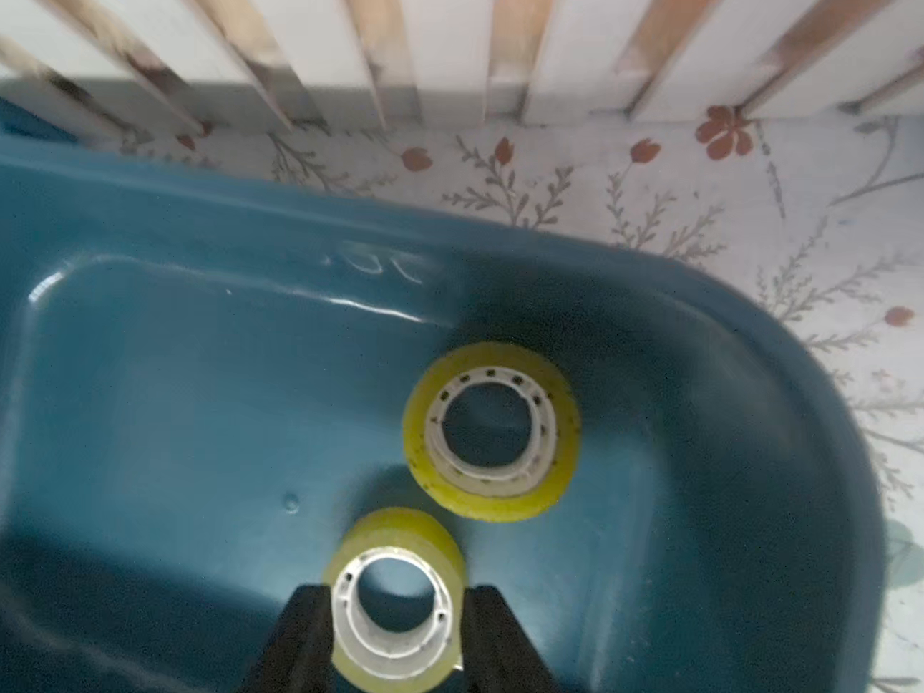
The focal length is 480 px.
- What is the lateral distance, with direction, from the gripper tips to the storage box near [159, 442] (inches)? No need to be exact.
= 3 left
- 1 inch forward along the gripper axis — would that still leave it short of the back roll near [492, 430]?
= yes
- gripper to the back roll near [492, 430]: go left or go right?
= right
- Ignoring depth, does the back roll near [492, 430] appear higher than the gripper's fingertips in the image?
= yes
